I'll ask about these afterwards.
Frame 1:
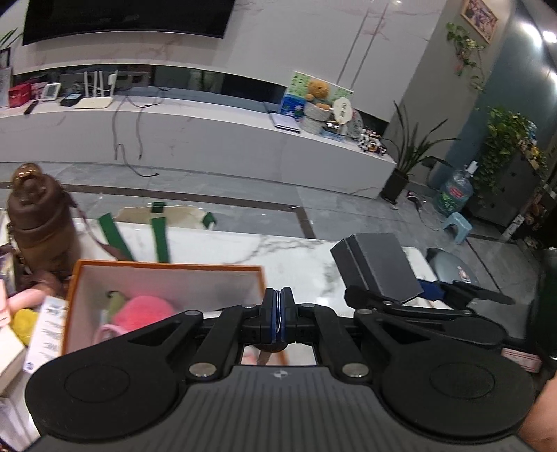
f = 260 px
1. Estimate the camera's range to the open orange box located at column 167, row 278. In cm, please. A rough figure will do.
27
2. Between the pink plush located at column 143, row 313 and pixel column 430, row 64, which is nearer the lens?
pink plush located at column 143, row 313
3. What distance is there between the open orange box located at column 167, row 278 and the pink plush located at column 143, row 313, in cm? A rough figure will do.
5
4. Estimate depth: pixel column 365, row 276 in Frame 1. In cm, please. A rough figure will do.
21
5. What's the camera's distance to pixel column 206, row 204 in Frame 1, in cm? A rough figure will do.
116
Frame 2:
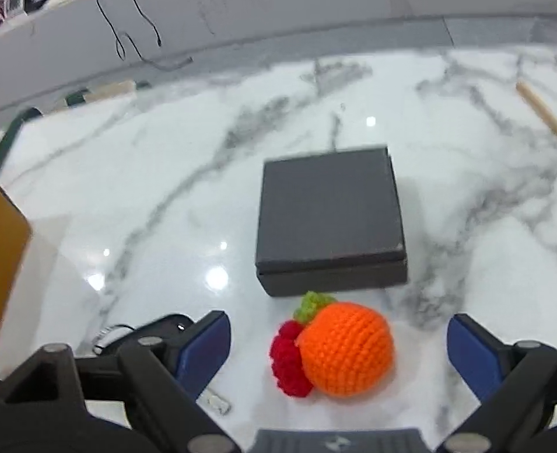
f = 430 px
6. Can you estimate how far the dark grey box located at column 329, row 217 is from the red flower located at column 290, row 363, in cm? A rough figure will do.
8
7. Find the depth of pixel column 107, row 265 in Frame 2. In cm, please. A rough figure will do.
28
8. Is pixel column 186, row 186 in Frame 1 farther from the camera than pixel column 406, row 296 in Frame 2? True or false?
true
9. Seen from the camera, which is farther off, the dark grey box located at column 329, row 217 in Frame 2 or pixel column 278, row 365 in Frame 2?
dark grey box located at column 329, row 217 in Frame 2
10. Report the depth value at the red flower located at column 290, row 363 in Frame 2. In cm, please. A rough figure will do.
18
